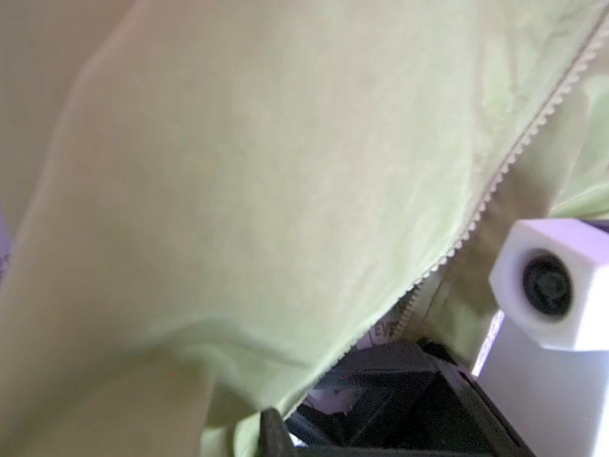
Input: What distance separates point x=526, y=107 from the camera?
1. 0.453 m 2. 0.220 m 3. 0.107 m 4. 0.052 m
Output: 3.
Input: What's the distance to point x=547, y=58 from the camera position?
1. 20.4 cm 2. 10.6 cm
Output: 2.
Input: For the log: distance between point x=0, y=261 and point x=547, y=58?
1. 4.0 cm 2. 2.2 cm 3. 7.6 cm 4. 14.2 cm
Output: 4.
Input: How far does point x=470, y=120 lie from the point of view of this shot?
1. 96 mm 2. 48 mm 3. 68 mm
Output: 1.
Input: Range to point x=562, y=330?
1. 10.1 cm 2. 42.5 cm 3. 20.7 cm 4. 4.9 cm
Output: 1.
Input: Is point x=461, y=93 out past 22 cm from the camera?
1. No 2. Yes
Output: 1.
